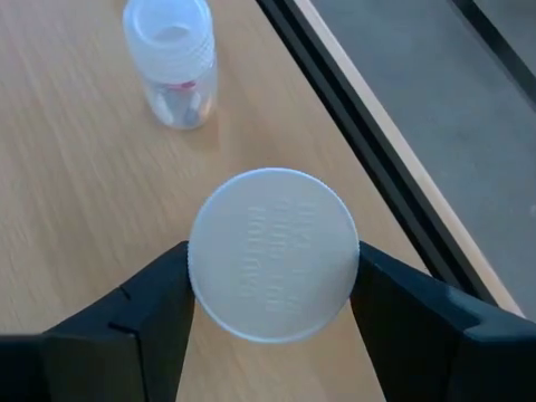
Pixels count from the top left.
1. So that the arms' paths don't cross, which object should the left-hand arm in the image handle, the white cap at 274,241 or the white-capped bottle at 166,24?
The white-capped bottle
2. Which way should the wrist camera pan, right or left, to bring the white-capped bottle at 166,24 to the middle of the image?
Left
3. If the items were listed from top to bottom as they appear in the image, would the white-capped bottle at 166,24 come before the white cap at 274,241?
Yes
